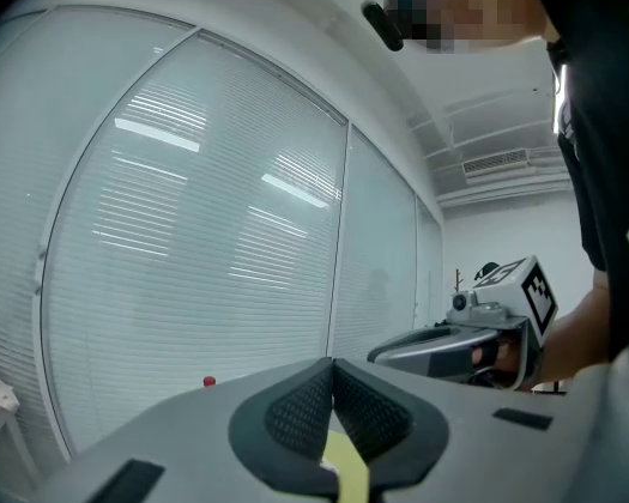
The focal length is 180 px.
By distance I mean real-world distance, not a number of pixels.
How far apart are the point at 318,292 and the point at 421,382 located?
2.562 ft

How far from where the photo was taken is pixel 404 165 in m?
1.649

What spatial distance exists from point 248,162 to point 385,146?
1289 millimetres

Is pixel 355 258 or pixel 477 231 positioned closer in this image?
pixel 355 258

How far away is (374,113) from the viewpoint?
142.9cm

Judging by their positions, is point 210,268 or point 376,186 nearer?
point 210,268

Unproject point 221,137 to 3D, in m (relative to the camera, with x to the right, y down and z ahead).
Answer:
(-0.372, -0.456, 0.629)

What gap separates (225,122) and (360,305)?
111.2cm

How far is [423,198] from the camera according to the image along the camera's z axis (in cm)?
191.1

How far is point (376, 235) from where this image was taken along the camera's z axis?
1.171m

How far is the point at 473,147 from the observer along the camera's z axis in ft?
6.029

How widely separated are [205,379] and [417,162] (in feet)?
8.794

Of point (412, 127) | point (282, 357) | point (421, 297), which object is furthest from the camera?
point (412, 127)

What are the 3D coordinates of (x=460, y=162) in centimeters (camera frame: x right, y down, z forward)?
(213.8, -140.4, 210.0)

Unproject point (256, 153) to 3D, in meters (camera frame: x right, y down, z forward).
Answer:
(-0.246, -0.416, 0.719)

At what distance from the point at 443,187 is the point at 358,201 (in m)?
2.315

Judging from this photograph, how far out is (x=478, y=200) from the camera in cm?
203.7

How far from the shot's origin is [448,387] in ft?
0.165

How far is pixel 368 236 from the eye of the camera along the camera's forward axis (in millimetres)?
1110

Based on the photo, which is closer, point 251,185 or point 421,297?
point 251,185

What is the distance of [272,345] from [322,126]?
120.2 cm

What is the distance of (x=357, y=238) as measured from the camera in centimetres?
103.6

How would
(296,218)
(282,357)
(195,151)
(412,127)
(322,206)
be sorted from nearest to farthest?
(195,151), (282,357), (296,218), (322,206), (412,127)
